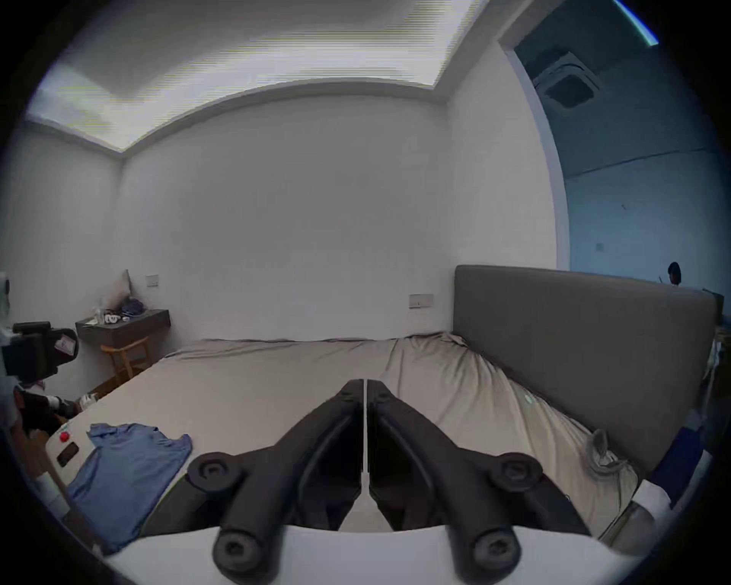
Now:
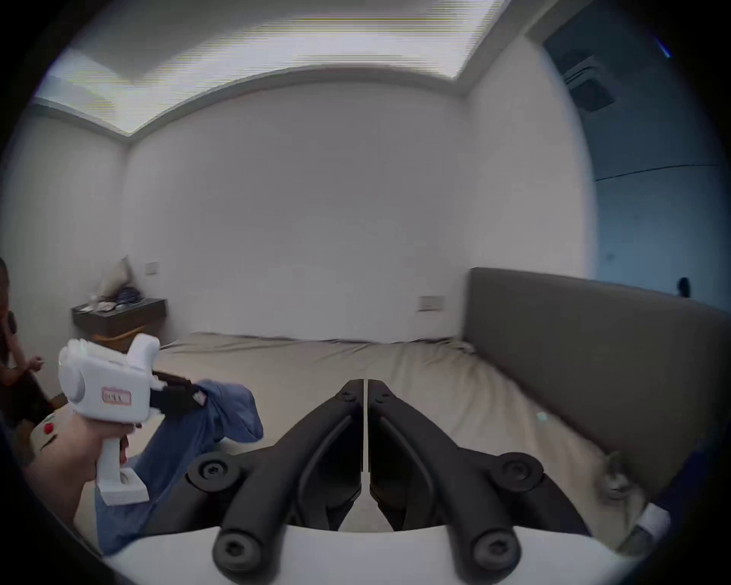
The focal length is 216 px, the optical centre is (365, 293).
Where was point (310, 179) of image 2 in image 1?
[301, 191]
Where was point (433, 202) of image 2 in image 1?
[417, 206]
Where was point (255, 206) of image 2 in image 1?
[250, 218]
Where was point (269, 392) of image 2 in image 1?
[274, 389]
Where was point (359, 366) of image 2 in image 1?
[355, 362]
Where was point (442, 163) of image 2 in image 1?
[425, 168]
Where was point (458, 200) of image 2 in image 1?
[441, 202]
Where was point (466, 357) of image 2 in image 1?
[456, 349]
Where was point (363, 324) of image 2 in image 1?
[357, 324]
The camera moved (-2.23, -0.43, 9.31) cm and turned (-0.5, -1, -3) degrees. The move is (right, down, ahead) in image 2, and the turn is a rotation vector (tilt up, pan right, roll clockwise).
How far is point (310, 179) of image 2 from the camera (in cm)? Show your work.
In image 1: (301, 191)
Lens distortion: too large to triangulate
Depth: about 120.7 cm
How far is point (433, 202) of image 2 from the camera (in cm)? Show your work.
In image 1: (417, 206)
Lens distortion: too large to triangulate
Depth: about 125.8 cm
